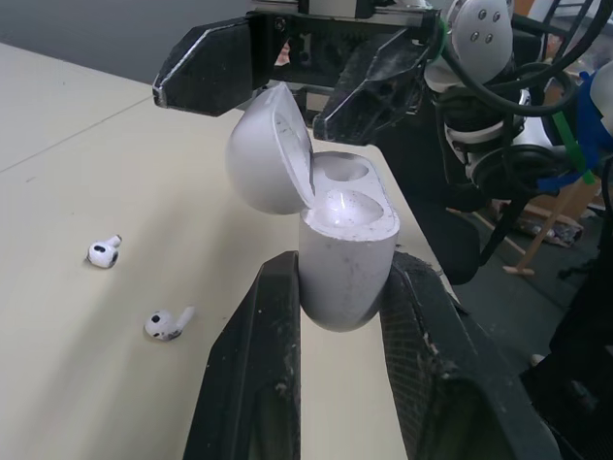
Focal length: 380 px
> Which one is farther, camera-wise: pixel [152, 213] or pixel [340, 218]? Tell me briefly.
Pixel [152, 213] is the more distant one.
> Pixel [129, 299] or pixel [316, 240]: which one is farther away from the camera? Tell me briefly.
I'd go with pixel [129, 299].
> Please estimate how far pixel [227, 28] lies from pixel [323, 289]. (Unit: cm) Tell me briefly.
About 9.3 cm, straight-line.
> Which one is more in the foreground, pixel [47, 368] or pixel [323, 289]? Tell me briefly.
Pixel [323, 289].
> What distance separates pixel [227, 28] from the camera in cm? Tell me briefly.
The depth is 12.3 cm.
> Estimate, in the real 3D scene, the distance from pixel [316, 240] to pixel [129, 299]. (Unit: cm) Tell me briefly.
Roughly 19.3 cm.
